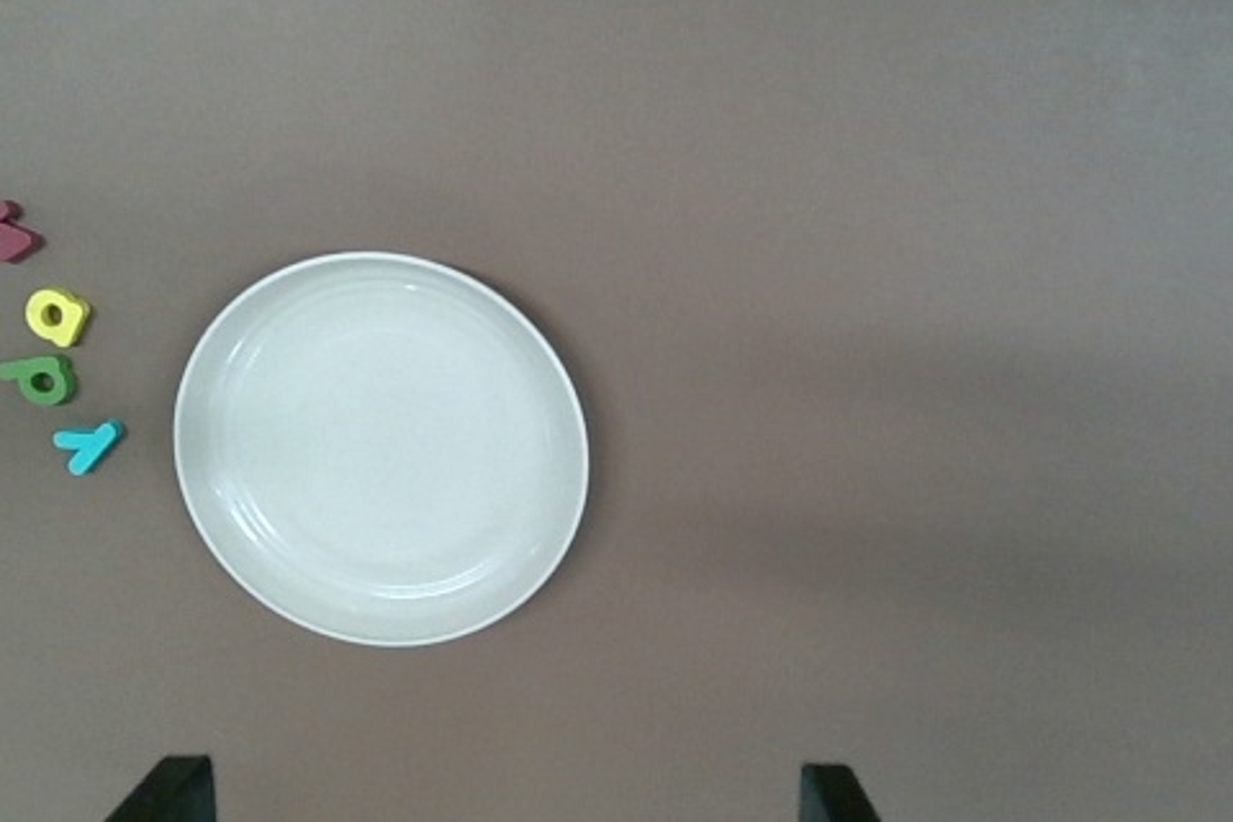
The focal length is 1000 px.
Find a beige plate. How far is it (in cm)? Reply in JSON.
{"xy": [378, 448], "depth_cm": 49.4}
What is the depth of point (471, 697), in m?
0.540
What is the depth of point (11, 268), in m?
0.478
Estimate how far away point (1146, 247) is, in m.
0.459
